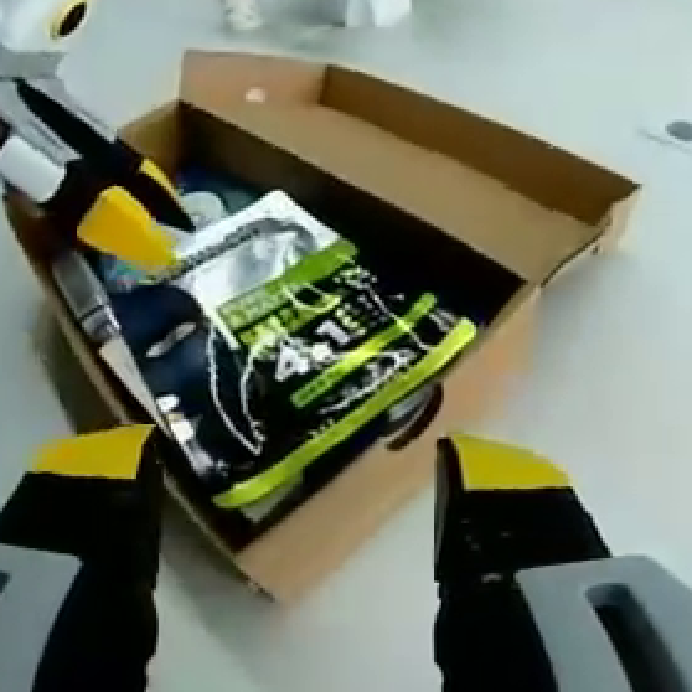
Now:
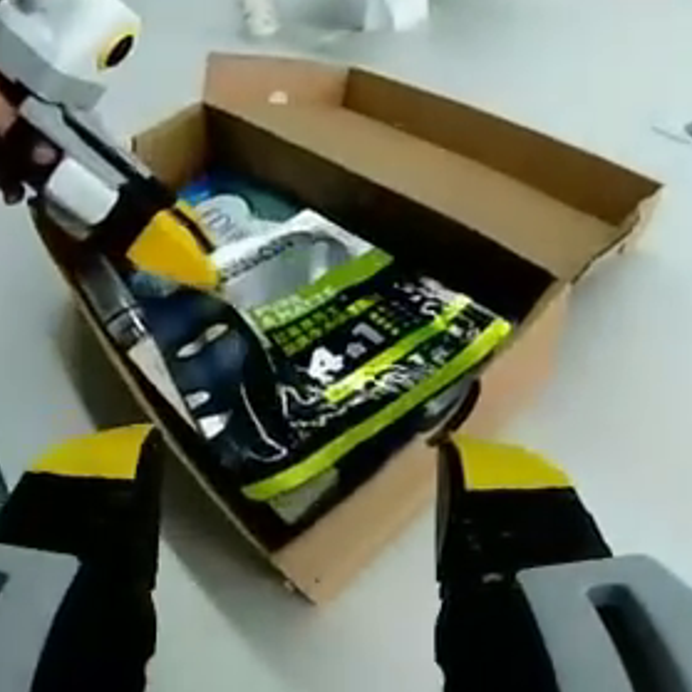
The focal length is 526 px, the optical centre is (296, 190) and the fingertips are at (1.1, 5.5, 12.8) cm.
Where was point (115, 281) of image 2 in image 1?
[89, 277]
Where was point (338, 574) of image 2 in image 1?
[303, 575]
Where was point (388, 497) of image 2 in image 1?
[352, 500]
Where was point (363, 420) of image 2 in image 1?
[329, 424]
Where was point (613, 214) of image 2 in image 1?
[590, 214]
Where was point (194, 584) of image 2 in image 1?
[175, 585]
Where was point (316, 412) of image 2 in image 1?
[282, 416]
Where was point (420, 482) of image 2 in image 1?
[388, 486]
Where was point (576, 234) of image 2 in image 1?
[550, 234]
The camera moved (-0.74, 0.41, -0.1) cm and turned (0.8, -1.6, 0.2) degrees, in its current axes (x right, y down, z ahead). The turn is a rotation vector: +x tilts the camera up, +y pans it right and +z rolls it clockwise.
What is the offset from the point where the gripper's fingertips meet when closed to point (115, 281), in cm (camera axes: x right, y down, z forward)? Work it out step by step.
In image 1: (89, 277)
Lens distortion: too large to triangulate
Depth ≈ 32.8 cm
Right of the camera ≈ -11.9 cm
Down from the camera ≈ 6.0 cm
From the fingertips = (right, down, depth) - fingertips = (-11.9, 6.0, 32.8) - (1.1, 5.5, 12.8) = (-13.0, 0.5, 20.0) cm
If I closed now, would that point be between the fingertips? no
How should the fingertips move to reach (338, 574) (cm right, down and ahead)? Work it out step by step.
In image 1: (303, 575)
Lens distortion: too large to triangulate
Depth ≈ 16.4 cm
Right of the camera ≈ 1.6 cm
Down from the camera ≈ 14.9 cm
From the fingertips = (right, down, depth) - fingertips = (1.6, 14.9, 16.4) - (1.1, 5.5, 12.8) = (0.5, 9.4, 3.6) cm
If I closed now, would that point be between the fingertips? no
